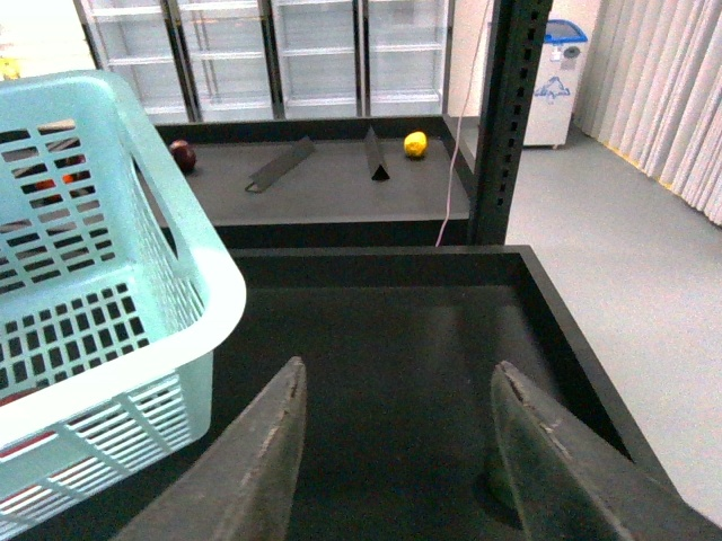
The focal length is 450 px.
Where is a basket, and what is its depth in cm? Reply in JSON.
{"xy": [102, 281], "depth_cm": 42.2}
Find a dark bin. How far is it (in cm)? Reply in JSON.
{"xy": [542, 281], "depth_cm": 71.0}
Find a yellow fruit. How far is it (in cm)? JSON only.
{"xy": [417, 143], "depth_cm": 126.6}
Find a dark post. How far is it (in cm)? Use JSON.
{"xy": [508, 112], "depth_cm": 66.8}
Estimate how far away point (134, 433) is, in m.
0.259
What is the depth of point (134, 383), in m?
0.182
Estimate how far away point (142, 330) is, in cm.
41.0
